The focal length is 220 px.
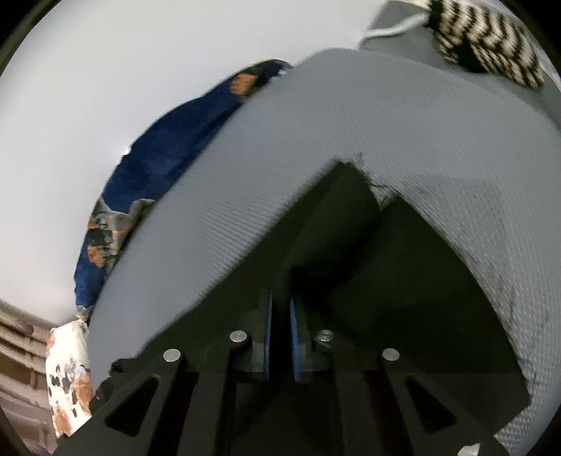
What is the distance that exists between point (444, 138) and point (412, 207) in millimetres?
82

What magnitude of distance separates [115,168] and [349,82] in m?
0.497

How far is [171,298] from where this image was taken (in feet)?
0.829

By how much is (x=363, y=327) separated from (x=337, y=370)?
6.8cm

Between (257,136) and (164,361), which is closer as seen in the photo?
(164,361)

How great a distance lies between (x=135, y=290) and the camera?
0.333 meters

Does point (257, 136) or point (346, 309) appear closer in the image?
point (346, 309)

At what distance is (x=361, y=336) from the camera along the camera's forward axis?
0.382 feet

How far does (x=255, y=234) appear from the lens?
0.210m

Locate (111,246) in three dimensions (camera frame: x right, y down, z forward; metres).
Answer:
(-0.434, 0.023, 0.431)

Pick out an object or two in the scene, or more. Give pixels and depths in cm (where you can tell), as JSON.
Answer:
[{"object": "zigzag-striped cloth", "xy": [483, 53]}, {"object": "pants", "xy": [333, 245], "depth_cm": 12.9}, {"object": "floral pillow", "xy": [67, 378]}]

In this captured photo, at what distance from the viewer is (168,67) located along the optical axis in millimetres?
296

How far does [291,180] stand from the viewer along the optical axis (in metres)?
0.211

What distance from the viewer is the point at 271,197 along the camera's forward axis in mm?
217

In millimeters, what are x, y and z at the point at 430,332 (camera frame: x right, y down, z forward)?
(88, 55, 95)

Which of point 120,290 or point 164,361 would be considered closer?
point 164,361

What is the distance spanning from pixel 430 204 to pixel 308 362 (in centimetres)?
13.2

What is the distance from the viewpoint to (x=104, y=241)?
41.7 centimetres
